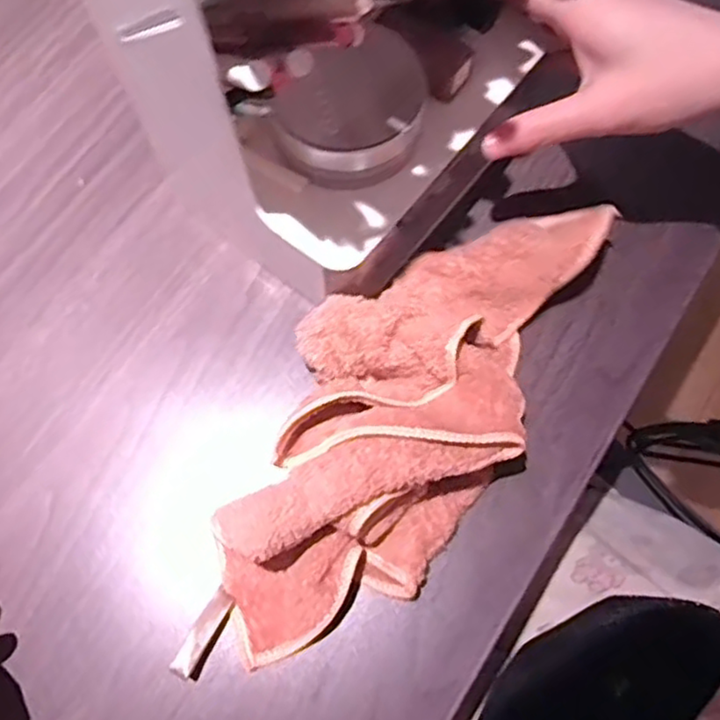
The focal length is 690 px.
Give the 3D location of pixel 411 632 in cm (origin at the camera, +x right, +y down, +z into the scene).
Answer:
(2.5, 13.0, 32.8)

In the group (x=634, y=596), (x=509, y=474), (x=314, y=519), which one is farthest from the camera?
(x=634, y=596)

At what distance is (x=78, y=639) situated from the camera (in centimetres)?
32.6

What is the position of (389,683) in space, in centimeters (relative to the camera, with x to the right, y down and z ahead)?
(1.4, 15.1, 32.0)

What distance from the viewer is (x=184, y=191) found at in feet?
1.320

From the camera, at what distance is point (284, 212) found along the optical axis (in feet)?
1.069

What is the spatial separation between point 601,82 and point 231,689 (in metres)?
0.328

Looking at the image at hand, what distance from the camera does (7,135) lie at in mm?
414

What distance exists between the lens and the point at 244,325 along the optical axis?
38.2cm

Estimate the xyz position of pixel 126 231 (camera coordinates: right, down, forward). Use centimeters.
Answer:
(-13.6, -7.5, 39.9)

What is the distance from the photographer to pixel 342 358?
1.113ft

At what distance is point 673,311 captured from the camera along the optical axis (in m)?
0.374

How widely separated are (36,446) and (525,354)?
263mm

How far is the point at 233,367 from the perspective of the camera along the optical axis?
14.70 inches

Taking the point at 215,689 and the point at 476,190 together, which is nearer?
the point at 215,689

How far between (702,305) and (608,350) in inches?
32.92

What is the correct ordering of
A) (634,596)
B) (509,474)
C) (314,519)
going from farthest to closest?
(634,596) > (509,474) > (314,519)

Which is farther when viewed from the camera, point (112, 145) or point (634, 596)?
point (634, 596)

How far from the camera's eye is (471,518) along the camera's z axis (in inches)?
13.61

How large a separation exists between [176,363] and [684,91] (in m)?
0.279

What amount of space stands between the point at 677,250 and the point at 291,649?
0.294 m

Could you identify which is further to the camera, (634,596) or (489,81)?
(634,596)

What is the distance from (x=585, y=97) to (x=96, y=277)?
0.275m
